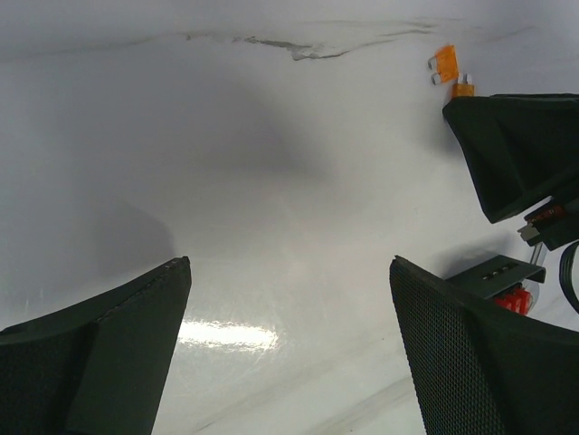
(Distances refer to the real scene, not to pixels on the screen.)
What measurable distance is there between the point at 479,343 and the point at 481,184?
14.1 centimetres

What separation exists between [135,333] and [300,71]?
131mm

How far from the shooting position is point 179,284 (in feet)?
0.46

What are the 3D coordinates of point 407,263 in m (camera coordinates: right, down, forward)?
(0.045, 0.017, 0.134)

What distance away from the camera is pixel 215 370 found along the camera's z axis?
0.18 metres

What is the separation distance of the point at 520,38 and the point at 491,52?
3.2 cm

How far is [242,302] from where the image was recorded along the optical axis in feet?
0.59

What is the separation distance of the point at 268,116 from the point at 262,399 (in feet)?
0.51

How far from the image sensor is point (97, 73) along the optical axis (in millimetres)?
128

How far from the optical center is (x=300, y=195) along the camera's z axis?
7.16 inches

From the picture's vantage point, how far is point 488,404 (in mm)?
75

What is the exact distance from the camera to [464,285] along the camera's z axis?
0.804 feet

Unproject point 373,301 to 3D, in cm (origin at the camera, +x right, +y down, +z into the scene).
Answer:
(5.3, 5.2, 22.6)

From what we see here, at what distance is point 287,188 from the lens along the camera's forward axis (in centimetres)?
17.7

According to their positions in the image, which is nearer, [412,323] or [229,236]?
[412,323]

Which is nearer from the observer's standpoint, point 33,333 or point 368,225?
point 33,333

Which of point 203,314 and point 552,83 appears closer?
point 203,314
